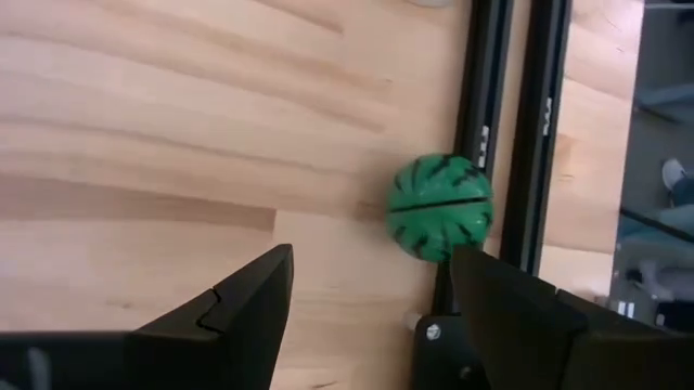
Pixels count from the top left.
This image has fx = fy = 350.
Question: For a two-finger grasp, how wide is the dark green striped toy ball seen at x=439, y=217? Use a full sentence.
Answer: The breadth of the dark green striped toy ball seen at x=439, y=217 is about 0.053 metres.

